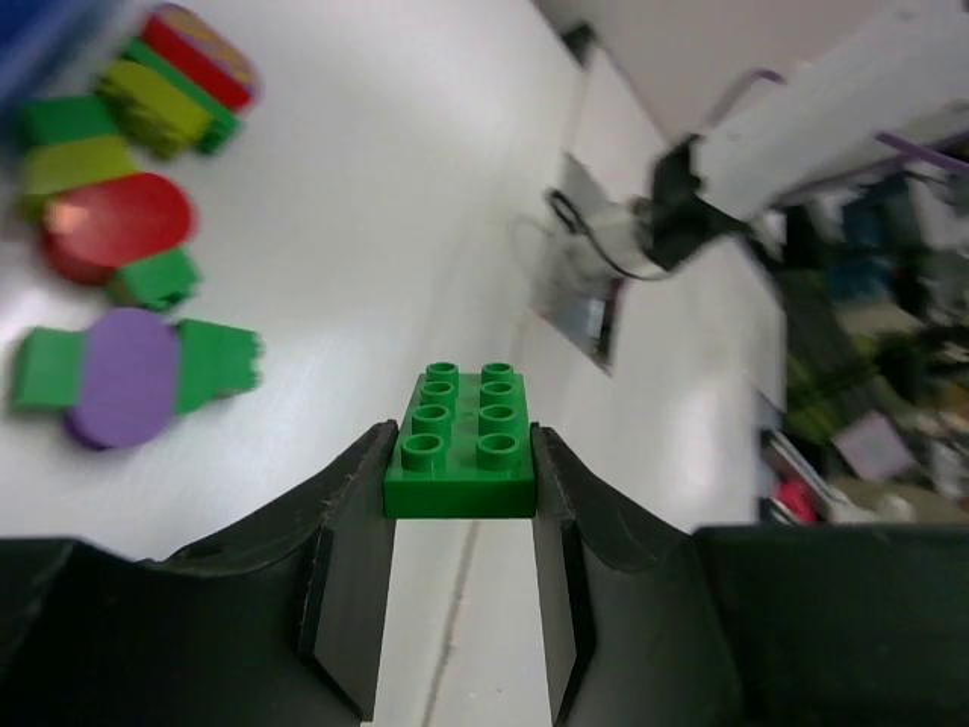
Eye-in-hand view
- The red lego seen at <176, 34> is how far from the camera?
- approximately 30.5 cm
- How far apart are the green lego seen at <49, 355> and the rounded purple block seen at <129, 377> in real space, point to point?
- approximately 3.1 cm
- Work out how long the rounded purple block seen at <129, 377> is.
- approximately 6.2 cm
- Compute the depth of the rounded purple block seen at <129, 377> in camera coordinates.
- approximately 26.1 cm
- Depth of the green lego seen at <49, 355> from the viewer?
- approximately 24.2 cm
